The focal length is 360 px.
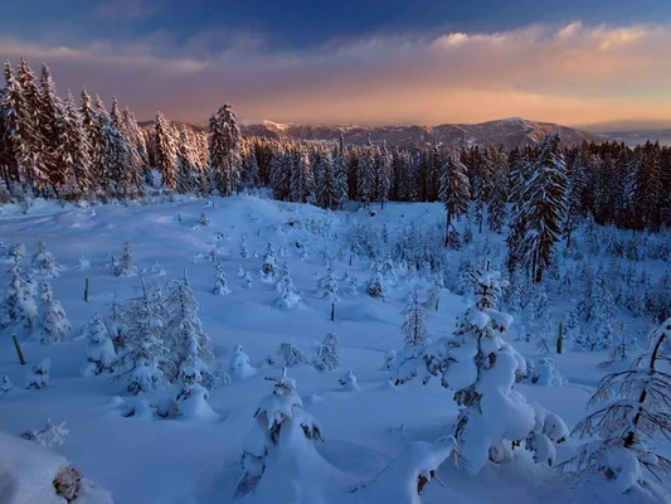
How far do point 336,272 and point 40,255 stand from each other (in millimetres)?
16196

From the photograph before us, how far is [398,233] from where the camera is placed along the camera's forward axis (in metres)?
48.7

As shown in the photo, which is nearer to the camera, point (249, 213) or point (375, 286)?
point (375, 286)

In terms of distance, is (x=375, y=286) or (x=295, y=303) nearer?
(x=295, y=303)

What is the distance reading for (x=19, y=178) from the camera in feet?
127

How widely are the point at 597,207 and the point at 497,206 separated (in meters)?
19.6

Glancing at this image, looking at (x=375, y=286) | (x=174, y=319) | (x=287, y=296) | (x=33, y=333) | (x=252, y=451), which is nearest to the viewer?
(x=252, y=451)

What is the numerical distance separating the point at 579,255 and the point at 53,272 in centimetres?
4891

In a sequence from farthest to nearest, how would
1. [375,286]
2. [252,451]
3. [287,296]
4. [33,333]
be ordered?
[375,286] → [287,296] → [33,333] → [252,451]

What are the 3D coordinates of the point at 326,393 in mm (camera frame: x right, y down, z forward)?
(-189, 3210, 8257)

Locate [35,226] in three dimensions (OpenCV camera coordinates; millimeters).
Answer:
(-21447, -1852, 26998)

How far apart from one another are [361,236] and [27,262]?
29.6m

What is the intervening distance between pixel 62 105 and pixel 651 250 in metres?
68.1

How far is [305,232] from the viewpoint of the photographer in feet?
121

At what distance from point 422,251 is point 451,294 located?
574 inches

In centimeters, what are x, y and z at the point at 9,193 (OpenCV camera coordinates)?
(-3000, -540, 3479)

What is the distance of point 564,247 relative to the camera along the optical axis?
46064mm

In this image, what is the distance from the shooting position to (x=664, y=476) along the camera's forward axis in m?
4.53

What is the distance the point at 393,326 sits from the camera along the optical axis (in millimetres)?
18067

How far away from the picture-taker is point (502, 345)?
465 centimetres

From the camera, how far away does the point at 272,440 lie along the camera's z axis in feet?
14.2

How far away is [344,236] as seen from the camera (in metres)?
42.1

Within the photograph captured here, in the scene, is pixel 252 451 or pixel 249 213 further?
pixel 249 213
